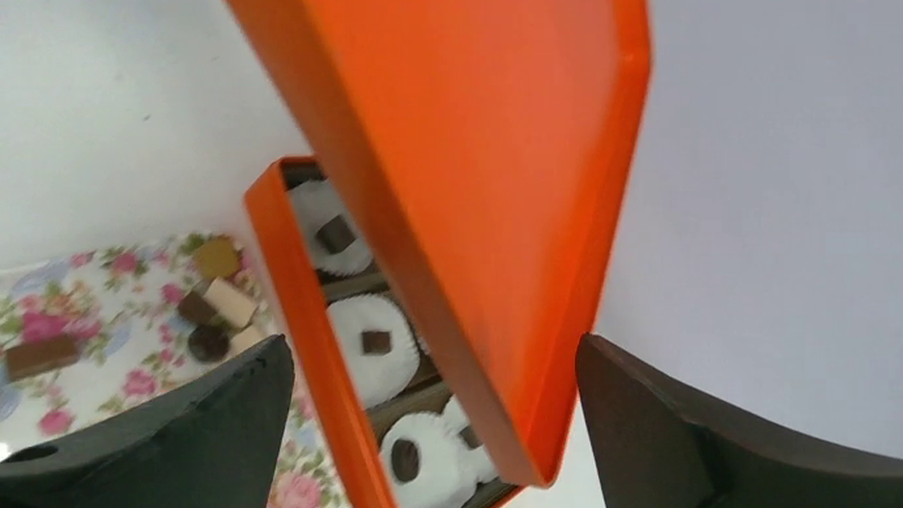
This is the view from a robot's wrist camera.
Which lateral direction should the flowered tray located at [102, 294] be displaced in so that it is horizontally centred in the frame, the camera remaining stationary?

right

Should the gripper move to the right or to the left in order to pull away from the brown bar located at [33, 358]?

right

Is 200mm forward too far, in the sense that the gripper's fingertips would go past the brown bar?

Yes.

